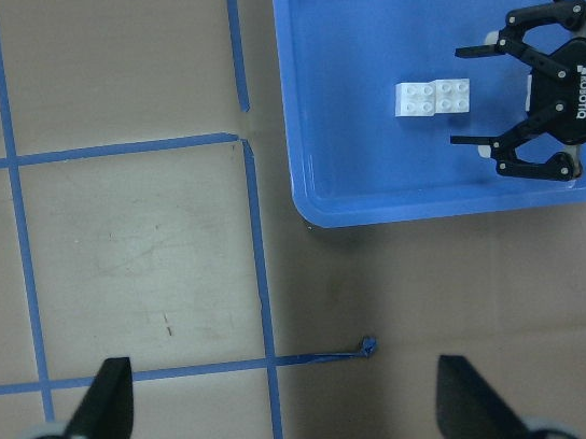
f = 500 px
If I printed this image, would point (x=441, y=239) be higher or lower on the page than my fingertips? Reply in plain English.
In the image, point (x=441, y=239) appears higher than the fingertips.
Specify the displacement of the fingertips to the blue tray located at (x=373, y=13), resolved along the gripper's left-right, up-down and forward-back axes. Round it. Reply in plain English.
I can touch the blue tray with my fingertips by moving 11 centimetres right, 19 centimetres up and 36 centimetres forward.
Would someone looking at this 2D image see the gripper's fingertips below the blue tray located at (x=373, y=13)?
Yes.
